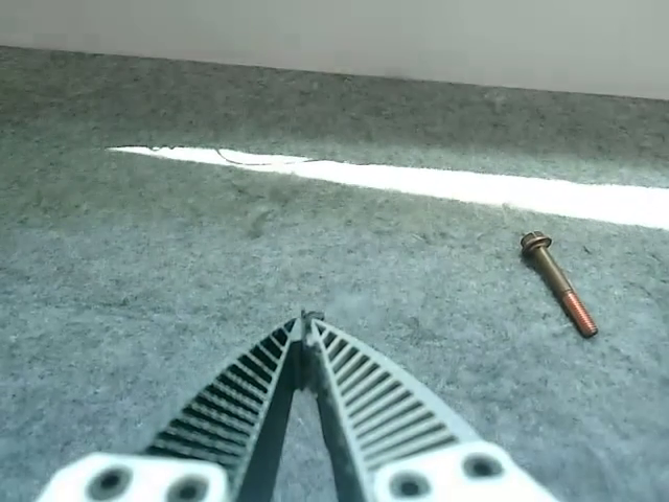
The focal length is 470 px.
Operator: Is the bolt located at 560,283 further away from the camera than point 236,69?
Robot: No.
Operator: What's the depth of point 125,111 in this frame (centimetres)? Number only.
Robot: 41.3
Operator: I want to know how far point 652,468 is from the camera. Give it in centimetres. Number only.
Robot: 23.4
Operator: What depth would a depth sensor at the camera report for point 237,54 (centimetres)? Number only.
Robot: 46.8
Operator: Point 260,174 — depth (centimetres)? Number only.
Robot: 36.6
